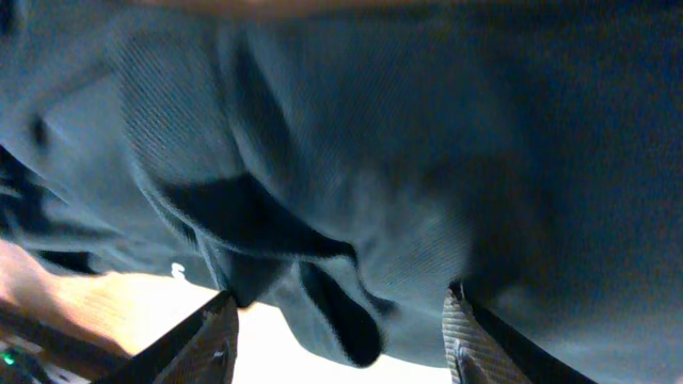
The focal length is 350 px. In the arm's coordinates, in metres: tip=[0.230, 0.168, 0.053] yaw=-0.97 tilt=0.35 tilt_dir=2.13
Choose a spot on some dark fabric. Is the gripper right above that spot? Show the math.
Dark fabric: pixel (374, 156)
Where the gripper would land: (365, 262)
Error right in the image ≈ 0.000 m
Error up in the image ≈ 0.037 m
Image right, in the arm's axes = (cos(yaw), sin(yaw)) = (cos(-0.97), sin(-0.97)) = (0.565, -0.825)
Image up, in the arm's axes = (-sin(yaw), cos(yaw)) = (0.825, 0.565)
Move = error right · image right + error up · image up = 0.000 · (0.565, -0.825) + 0.037 · (0.825, 0.565) = (0.031, 0.021) m
New position = tip + move = (0.230, 0.168) + (0.031, 0.021) = (0.261, 0.189) m
Length of the move = √(0.031² + 0.021²) = 0.037 m
Lined up (within 0.02 m)? 0.037 ≥ 0.02, so no
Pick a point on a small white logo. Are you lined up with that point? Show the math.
Small white logo: pixel (176, 267)
Where the gripper would land: (365, 262)
Error right in the image ≈ -0.117 m
Error up in the image ≈ -0.048 m
Image right, in the arm's axes = (cos(yaw), sin(yaw)) = (cos(-0.97), sin(-0.97)) = (0.565, -0.825)
Image up, in the arm's axes = (-sin(yaw), cos(yaw)) = (0.825, 0.565)
Move = error right · image right + error up · image up = -0.117 · (0.565, -0.825) + (-0.048) · (0.825, 0.565) = (-0.106, 0.069) m
New position = tip + move = (0.230, 0.168) + (-0.106, 0.069) = (0.124, 0.237) m
Length of the move = √((-0.106)² + 0.069²) = 0.126 m
Lined up (within 0.02 m)? 0.126 ≥ 0.02, so no
